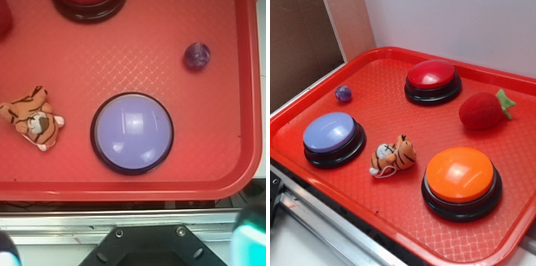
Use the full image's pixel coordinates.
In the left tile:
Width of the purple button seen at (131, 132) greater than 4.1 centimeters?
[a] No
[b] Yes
b
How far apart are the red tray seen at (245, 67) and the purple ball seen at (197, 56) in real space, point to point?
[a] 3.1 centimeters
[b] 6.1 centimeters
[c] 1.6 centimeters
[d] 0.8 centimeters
b
